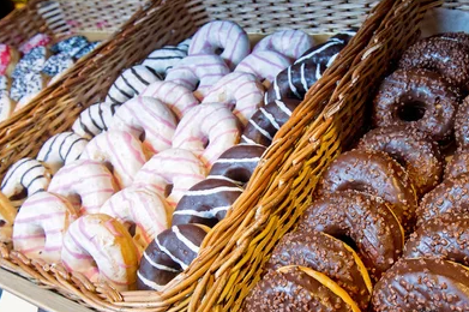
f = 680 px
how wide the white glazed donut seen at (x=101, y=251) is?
Roughly 2.7 in
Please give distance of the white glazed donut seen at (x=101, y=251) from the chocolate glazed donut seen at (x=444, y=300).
Roughly 11.5 in
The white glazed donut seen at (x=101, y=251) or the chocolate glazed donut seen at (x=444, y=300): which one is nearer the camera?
The chocolate glazed donut
